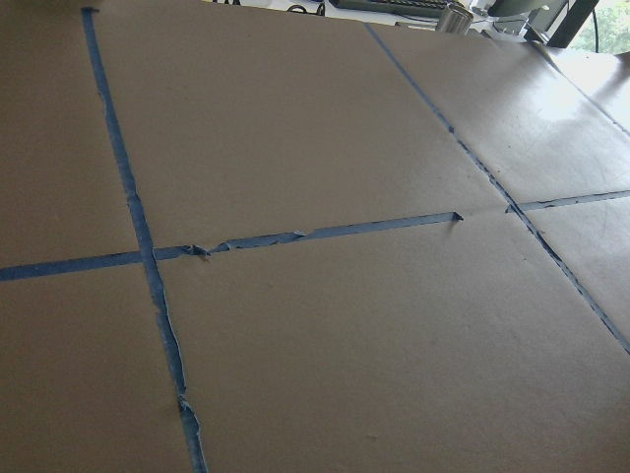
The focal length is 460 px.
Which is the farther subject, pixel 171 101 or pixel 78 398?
pixel 171 101

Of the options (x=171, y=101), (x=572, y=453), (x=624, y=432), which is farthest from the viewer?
(x=171, y=101)

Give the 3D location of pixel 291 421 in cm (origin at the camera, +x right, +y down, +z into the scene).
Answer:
(-1.5, 11.2, 28.3)

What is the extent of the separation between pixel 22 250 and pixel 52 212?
37mm

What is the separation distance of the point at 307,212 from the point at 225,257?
93 millimetres

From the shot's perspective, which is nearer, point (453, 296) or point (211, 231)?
point (211, 231)

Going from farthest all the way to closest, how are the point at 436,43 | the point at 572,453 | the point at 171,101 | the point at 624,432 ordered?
the point at 436,43
the point at 171,101
the point at 624,432
the point at 572,453

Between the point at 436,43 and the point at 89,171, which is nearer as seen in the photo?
the point at 89,171

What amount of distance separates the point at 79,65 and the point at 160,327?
0.293 metres

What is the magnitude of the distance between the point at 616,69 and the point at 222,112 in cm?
95.5

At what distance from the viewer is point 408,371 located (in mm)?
332

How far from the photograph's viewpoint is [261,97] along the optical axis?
498mm

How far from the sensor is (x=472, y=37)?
2.719ft

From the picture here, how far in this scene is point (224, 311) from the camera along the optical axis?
0.316 m

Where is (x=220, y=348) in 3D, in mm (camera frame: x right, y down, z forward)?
(-62, 71, 299)

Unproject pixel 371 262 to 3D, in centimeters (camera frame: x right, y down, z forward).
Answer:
(4.8, 2.0, 39.0)

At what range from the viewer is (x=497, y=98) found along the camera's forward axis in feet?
2.264

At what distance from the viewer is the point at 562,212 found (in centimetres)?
53.8

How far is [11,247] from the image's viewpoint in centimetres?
29.8

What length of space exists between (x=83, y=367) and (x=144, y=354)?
0.034 m

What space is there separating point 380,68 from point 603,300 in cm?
39.9

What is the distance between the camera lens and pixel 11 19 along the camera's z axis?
0.450 meters

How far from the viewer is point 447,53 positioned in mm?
744
